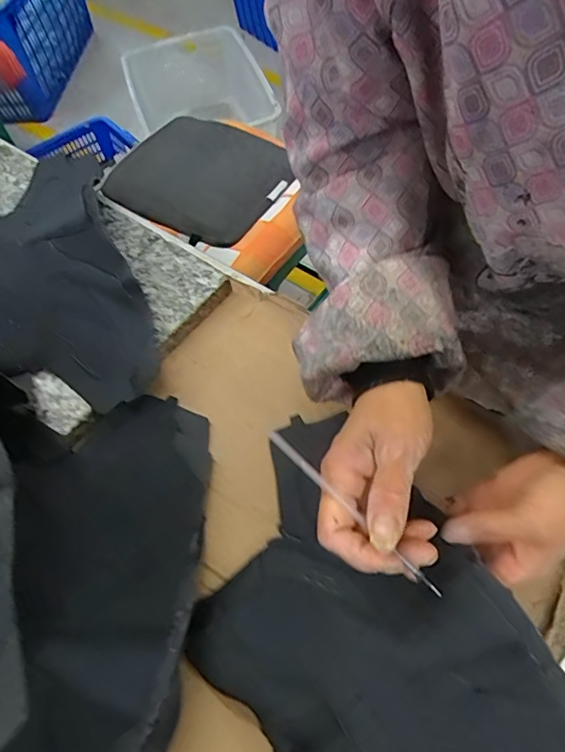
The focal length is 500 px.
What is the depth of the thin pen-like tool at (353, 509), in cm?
27.1
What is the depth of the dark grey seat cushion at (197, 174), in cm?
90.0
